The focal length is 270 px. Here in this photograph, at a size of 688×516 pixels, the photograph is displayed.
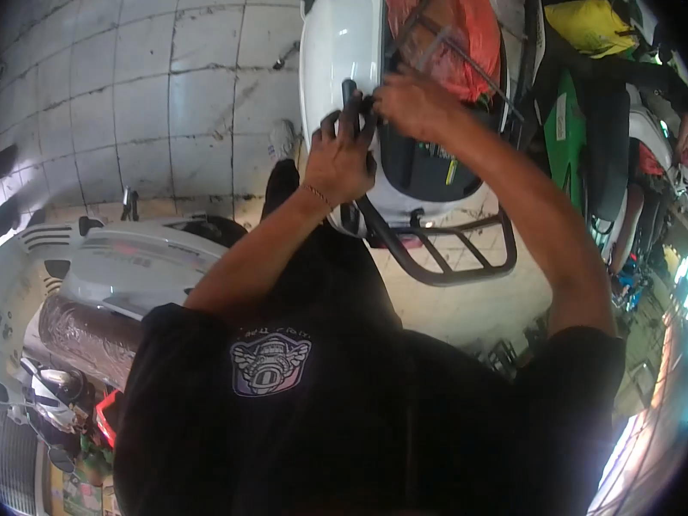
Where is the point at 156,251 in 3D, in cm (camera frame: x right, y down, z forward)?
(-52.2, -1.8, 61.0)

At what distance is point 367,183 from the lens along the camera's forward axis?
38.0 cm

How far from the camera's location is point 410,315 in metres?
2.076

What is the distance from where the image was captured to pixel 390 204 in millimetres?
528

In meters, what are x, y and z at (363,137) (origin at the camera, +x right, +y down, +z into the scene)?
(0.030, -0.177, 0.362)

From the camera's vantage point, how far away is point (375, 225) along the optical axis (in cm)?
39.7

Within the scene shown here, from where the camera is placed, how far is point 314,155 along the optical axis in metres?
0.360

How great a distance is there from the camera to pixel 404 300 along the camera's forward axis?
1.901 m

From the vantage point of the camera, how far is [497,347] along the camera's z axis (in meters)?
3.339

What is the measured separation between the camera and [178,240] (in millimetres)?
669

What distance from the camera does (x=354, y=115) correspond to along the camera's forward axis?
0.349 metres

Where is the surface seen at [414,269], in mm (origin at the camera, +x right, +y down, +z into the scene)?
(102, 17, 378)
